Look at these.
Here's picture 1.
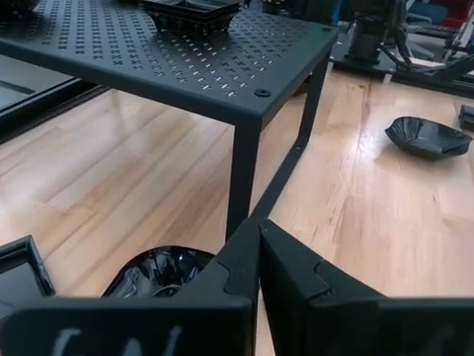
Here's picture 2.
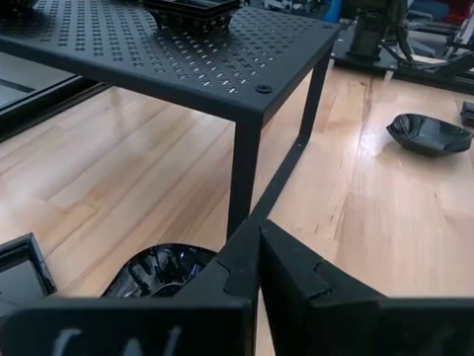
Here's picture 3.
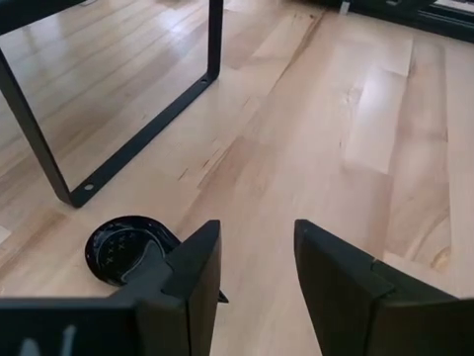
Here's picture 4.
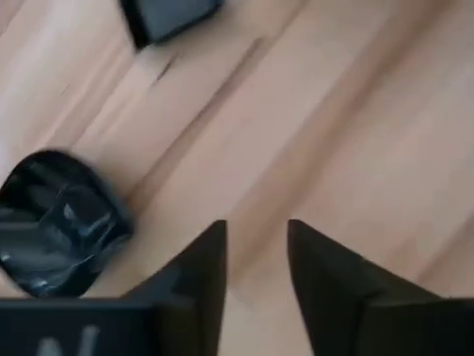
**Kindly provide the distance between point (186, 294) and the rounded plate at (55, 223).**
about 6.5 in

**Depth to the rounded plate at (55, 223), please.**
about 7.4 in

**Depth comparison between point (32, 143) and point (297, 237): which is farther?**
point (32, 143)

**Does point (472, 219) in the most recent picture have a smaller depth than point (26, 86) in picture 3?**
yes

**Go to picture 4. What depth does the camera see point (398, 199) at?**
about 6.4 in

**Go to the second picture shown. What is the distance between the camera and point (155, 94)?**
about 7.4 in

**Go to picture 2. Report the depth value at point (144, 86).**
about 7.4 in

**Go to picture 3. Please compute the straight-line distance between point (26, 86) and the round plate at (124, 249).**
about 9.0 in

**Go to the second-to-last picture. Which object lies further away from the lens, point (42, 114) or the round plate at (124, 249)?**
point (42, 114)

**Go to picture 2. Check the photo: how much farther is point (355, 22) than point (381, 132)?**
about 5.6 in

